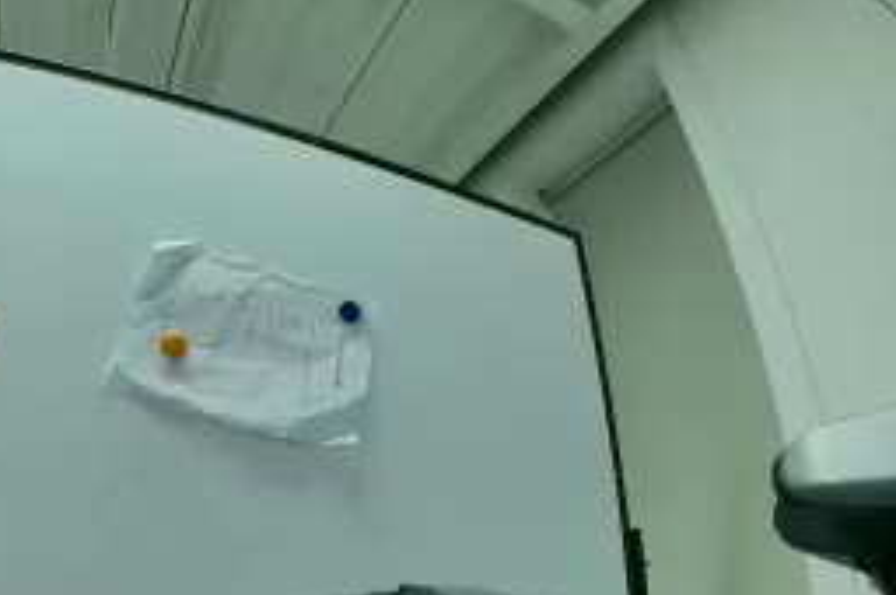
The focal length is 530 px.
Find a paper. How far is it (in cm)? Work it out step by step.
Pixel: (243, 348)
Endpoints: (131, 310), (368, 384)
Apparent size = √((368 − 131)² + (384 − 310)²) = 248 px
Actual size ≈ 30.0 cm
Distance from the camera = focal length × actual size / apparent size = 530 × 30.0 / 248 = 64.1 cm
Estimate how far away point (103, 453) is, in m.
0.491
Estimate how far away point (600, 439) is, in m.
0.839
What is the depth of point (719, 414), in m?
1.359
